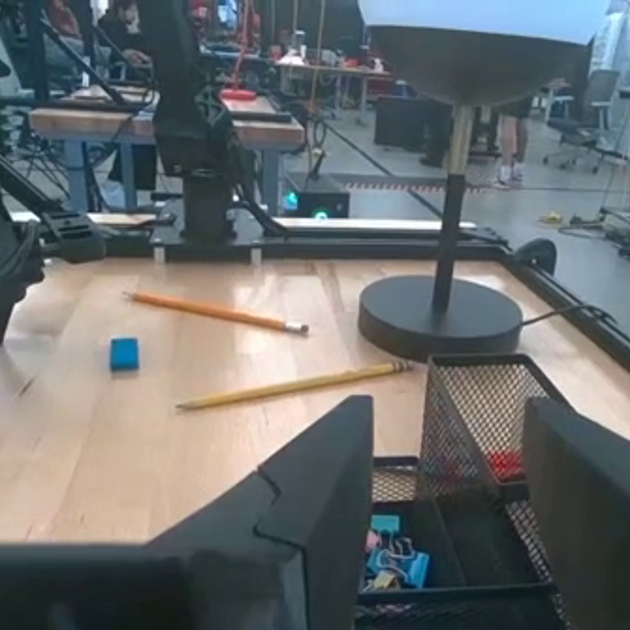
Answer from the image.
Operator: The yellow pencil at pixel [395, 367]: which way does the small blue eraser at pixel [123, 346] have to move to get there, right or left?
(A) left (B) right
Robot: (B)
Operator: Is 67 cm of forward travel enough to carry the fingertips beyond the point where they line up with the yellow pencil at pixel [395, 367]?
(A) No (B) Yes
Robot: (B)
